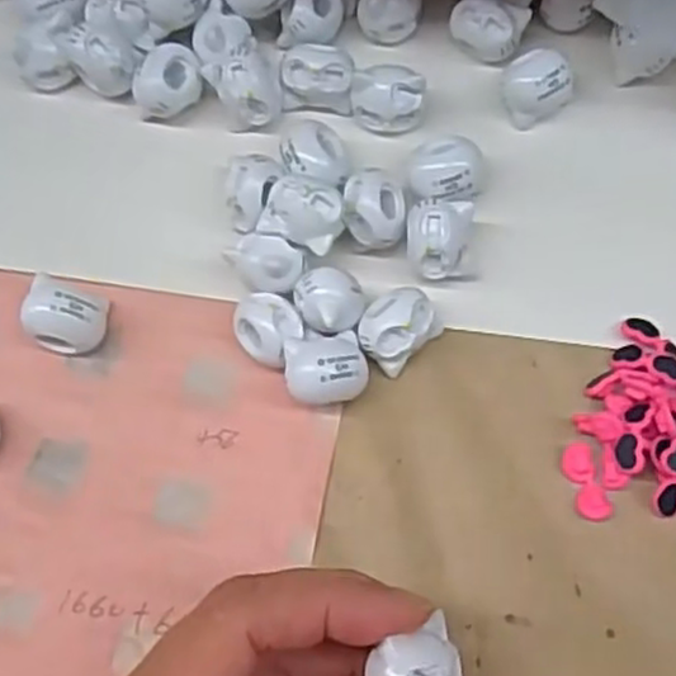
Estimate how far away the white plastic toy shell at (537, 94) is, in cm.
32.0
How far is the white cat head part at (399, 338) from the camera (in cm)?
29.4
